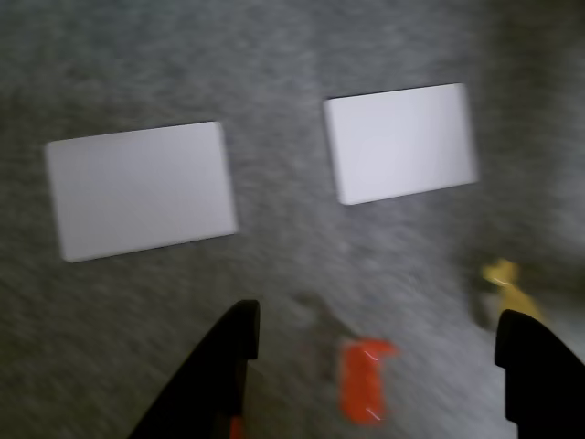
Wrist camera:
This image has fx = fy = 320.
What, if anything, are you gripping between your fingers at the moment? Nothing that I can see.
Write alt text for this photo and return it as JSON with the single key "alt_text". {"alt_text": "Blurry view past two dark gripper fingers of white rectangles and small red and yellow objects on a grey surface"}
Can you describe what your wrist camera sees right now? Two plain white rectangles lie on a mottled grey surface in the upper part of the view. Below them are a small blurry red-orange object and a small yellow one, with another bit of red at the bottom edge. Two dark gripper fingers reach in from the bottom of the image.
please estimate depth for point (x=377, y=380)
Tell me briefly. In camera coordinates, point (x=377, y=380) has a depth of 23.8 centimeters.
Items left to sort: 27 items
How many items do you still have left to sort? I have 27 items left to sort.
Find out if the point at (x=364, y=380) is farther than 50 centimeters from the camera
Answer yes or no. No
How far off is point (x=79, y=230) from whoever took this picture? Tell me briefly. The range from the camera to point (x=79, y=230) is 21.6 centimeters.
